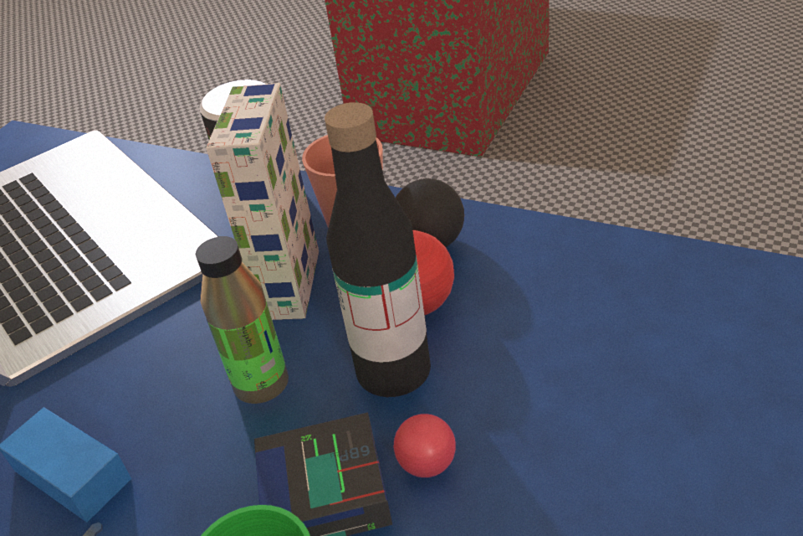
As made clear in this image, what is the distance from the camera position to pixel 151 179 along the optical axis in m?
0.887

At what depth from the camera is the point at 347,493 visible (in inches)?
21.29

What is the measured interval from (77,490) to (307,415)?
0.168 meters

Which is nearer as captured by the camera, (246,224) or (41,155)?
(246,224)

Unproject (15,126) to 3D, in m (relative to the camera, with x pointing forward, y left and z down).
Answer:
(1.040, 0.485, -0.178)

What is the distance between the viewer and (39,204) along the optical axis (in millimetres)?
875

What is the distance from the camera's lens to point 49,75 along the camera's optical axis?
8.960 feet

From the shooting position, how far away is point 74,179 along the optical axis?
0.905 m

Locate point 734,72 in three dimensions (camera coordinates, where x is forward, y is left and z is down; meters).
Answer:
(2.257, -0.909, -0.533)

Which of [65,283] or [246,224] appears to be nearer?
[246,224]

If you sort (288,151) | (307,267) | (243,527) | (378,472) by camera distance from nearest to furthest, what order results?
(243,527) < (378,472) < (288,151) < (307,267)

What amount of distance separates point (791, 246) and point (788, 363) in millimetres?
1214

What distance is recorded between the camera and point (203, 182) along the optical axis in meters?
0.894

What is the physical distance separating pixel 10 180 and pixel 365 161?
57.7cm

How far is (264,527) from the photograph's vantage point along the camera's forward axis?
0.484 metres

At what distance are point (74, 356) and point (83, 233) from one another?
0.533ft

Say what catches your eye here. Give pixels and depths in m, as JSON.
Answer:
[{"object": "bottle", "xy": [374, 261], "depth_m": 0.548}]

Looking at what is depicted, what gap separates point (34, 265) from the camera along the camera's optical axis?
31.25 inches
